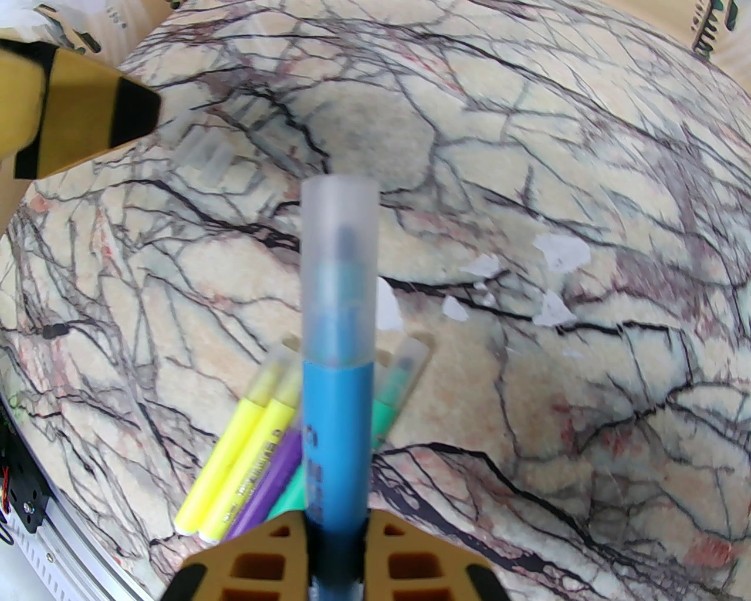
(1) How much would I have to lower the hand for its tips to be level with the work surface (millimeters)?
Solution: 105 mm
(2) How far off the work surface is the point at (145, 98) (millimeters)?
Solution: 138 mm
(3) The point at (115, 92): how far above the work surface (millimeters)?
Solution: 145 mm
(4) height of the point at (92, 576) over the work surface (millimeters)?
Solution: 0 mm
